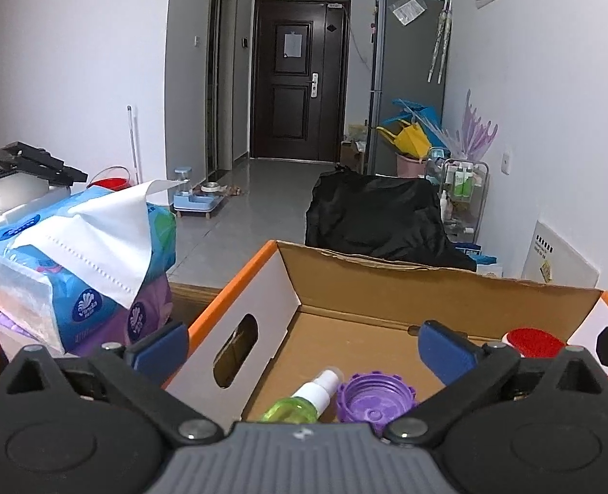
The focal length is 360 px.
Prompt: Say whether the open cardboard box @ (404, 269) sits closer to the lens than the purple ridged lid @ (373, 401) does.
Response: no

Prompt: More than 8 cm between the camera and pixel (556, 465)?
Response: no

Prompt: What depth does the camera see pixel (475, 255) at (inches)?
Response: 61.0 in

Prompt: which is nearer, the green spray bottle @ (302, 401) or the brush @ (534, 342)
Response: the green spray bottle

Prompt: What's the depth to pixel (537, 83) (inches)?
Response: 43.9 in

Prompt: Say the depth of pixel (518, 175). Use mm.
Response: 1331 mm

